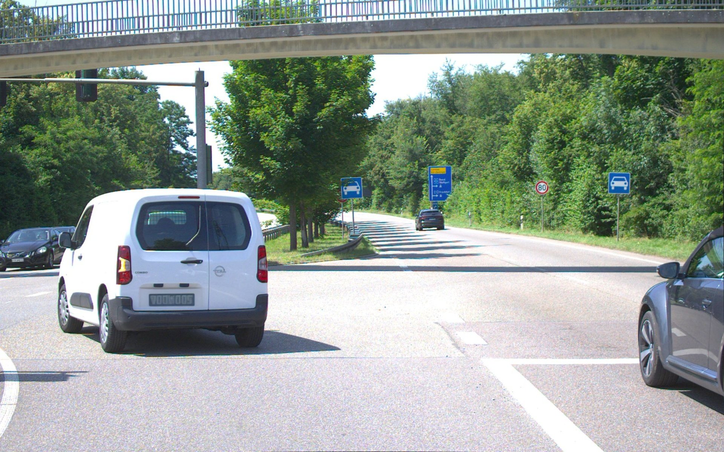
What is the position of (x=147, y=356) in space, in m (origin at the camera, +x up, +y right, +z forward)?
(-1.44, -2.27, 13.88)

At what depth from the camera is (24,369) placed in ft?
41.3

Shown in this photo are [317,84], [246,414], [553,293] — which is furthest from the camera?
[317,84]

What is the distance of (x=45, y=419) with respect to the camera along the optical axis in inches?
375

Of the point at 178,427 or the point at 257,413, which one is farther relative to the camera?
the point at 257,413

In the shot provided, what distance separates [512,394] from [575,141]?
56.7 m

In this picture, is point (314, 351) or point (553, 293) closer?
point (314, 351)

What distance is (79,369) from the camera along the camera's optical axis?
12.7m

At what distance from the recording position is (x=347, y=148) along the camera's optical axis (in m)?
45.2

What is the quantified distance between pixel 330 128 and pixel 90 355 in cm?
3000

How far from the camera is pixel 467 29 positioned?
31.8 metres

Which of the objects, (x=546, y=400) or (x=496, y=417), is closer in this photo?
(x=496, y=417)

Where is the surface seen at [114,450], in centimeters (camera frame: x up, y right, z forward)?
(-147, -158, 831)

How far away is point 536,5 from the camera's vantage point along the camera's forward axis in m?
34.2

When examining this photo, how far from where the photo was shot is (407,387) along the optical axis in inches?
447

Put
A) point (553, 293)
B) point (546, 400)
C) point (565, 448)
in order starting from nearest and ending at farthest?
point (565, 448)
point (546, 400)
point (553, 293)

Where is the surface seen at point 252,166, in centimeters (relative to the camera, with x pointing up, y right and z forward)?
(196, -384, 4623)

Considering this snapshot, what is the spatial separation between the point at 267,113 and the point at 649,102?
725 inches

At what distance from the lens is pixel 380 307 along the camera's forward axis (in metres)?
20.9

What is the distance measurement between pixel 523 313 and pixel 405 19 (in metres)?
17.0

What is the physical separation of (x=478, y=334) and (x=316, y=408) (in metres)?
6.66

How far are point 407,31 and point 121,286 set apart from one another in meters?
19.7

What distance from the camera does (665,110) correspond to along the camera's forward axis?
52.7 metres
